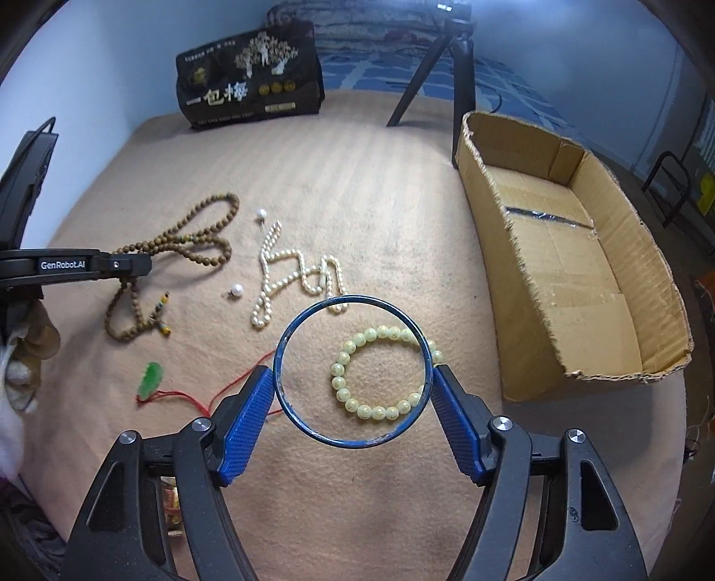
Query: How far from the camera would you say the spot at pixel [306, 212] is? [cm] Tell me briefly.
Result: Estimated at 22.4 cm.
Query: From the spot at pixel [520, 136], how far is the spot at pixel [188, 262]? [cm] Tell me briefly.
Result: About 35.1 cm apart.
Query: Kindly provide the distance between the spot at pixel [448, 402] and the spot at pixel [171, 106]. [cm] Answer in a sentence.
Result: I'd say 82.8 cm.
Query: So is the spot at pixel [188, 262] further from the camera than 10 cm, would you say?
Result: yes
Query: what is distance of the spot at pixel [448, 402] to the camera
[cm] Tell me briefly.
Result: Roughly 9.1 cm from the viewpoint.
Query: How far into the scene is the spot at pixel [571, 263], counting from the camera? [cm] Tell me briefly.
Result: Estimated at 18.1 cm.
